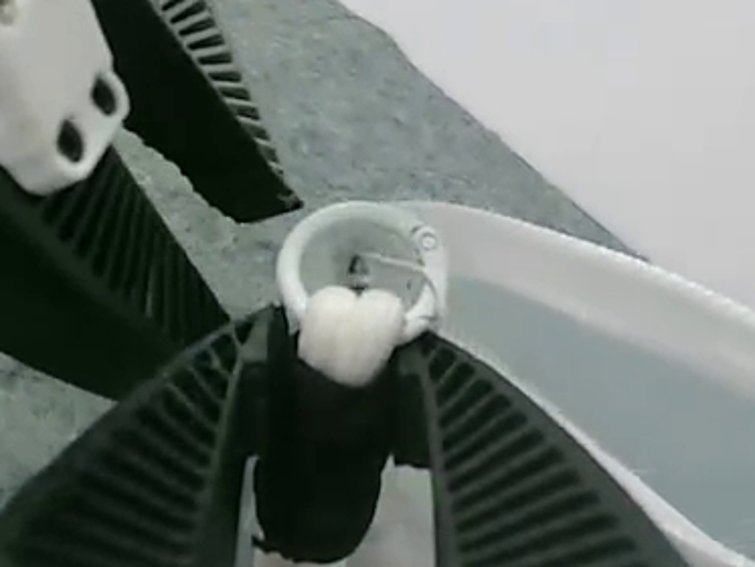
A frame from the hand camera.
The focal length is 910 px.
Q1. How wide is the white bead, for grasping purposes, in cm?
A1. ~1.3 centimetres

